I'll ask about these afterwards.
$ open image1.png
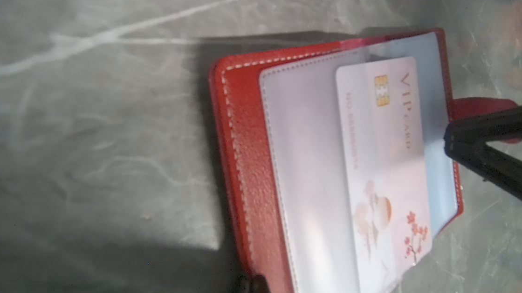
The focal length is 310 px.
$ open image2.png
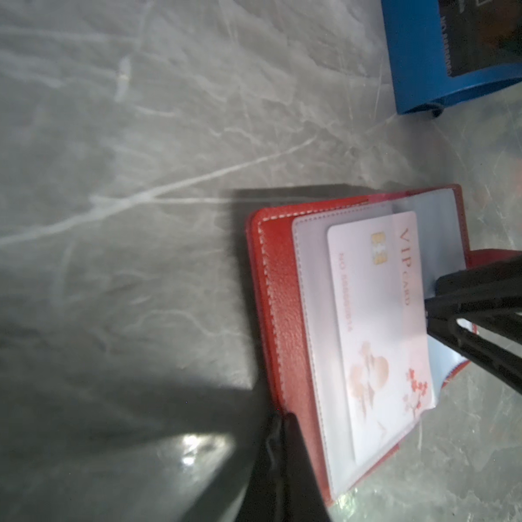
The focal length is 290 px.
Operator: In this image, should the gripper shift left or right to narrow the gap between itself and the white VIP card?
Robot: Right.
